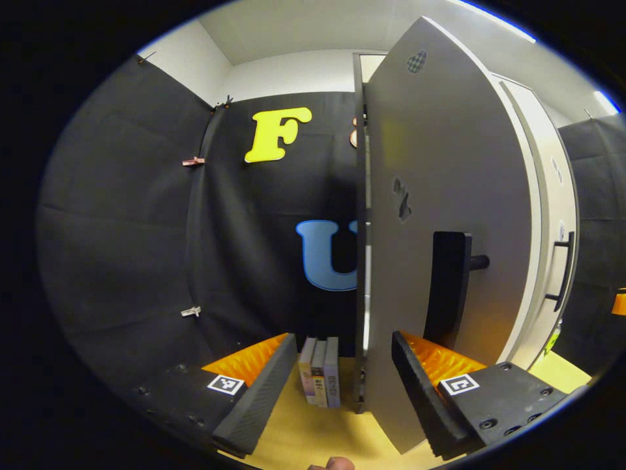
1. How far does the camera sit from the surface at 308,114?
~83.2 cm
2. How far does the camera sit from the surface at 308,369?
~44.1 cm
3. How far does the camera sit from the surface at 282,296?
~86.0 cm
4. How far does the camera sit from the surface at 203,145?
~80.8 cm
